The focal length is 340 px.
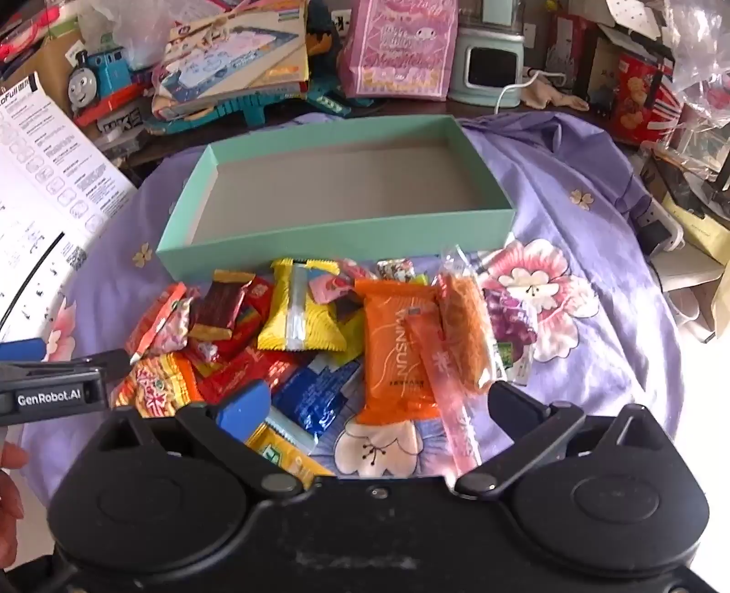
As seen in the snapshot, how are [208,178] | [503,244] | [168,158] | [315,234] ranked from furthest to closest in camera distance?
[168,158]
[208,178]
[503,244]
[315,234]

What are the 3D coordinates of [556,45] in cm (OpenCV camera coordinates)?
(53.7, -76.7, 68.9)

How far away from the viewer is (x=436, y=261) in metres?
0.354

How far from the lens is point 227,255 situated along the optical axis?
32.2 cm

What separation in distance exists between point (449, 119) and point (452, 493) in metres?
0.520

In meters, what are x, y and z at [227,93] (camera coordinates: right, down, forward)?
(-0.278, -0.385, 0.495)

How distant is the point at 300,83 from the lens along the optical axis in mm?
515

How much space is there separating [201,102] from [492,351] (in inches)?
25.55

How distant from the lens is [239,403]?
0.099 metres

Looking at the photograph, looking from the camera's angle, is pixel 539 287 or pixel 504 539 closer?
pixel 504 539

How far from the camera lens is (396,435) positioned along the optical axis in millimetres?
249

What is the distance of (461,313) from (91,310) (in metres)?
0.443

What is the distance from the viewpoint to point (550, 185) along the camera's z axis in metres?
0.440

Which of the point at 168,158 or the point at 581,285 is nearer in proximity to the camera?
the point at 581,285

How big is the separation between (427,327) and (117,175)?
0.738 meters

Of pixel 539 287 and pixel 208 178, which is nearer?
pixel 539 287

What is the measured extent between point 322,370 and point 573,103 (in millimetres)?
855

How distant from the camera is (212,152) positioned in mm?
447

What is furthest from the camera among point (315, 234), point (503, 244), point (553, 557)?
point (503, 244)

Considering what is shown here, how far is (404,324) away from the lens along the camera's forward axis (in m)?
0.263

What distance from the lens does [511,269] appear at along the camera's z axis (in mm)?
345

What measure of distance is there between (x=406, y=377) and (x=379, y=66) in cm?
55.8

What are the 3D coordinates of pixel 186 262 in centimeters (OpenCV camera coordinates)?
(-20.3, -4.1, 31.8)
